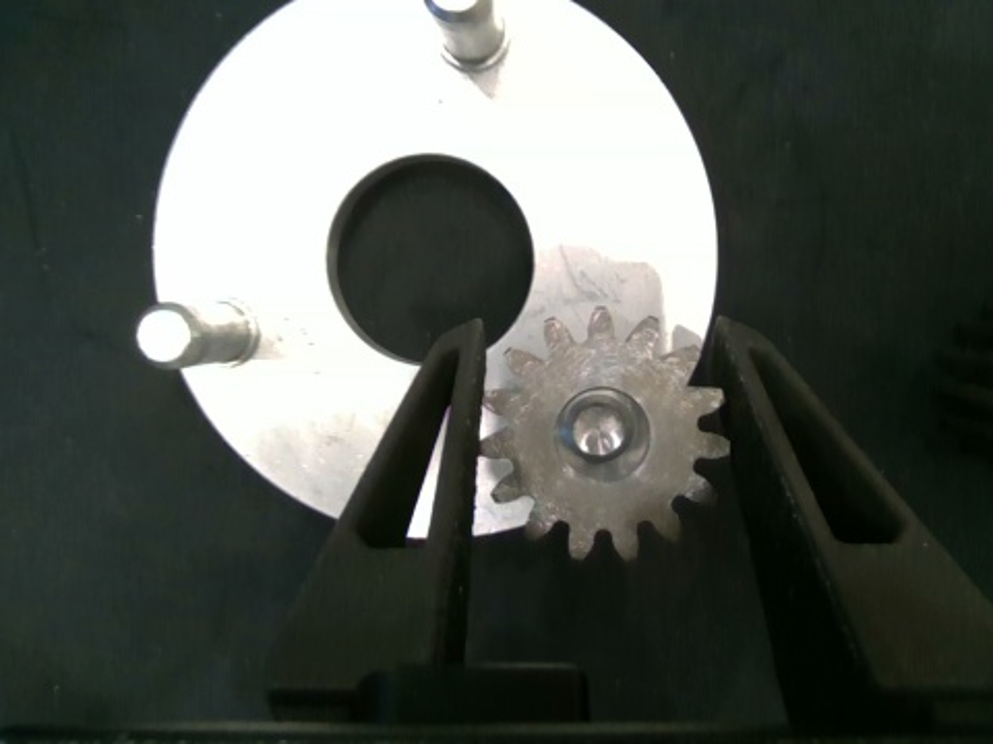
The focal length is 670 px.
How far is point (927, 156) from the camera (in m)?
0.160
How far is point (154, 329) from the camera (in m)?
0.140
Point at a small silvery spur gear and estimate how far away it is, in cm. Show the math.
Position in the image: (600, 441)
Edges: (605, 308), (605, 530)
Span in pixels = 530 - 308 = 222 px
Physical span ≈ 3.6 cm
Distance from the camera = focal length * physical span / span in pixels = 670 * 3.6 / 222 = 10.9 cm
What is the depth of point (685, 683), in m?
0.177
